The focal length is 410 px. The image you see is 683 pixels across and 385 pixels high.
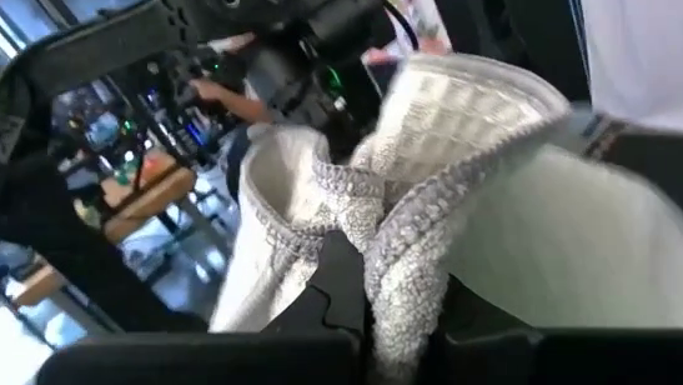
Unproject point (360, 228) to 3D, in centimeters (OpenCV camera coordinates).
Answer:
(0.4, 0.9, 9.7)

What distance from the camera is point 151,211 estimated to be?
1531 millimetres

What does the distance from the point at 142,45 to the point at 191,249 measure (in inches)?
90.73

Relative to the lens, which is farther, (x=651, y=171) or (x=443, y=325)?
(x=651, y=171)

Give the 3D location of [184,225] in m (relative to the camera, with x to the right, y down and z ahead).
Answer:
(-1.032, 0.217, 2.618)

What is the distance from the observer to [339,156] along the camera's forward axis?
1.103 feet

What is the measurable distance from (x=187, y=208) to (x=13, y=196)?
1.410m

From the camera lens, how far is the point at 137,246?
2.526m

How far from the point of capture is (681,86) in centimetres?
150.8

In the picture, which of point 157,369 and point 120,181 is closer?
point 157,369

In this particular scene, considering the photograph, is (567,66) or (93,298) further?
(567,66)

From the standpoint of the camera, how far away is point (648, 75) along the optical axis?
1573 mm

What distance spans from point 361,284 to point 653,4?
1.844m

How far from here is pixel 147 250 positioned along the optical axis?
8.167ft

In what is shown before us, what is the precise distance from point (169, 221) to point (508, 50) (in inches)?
98.79

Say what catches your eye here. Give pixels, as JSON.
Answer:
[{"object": "towel", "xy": [392, 283]}]

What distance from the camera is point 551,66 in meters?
1.904

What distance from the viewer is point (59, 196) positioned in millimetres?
365
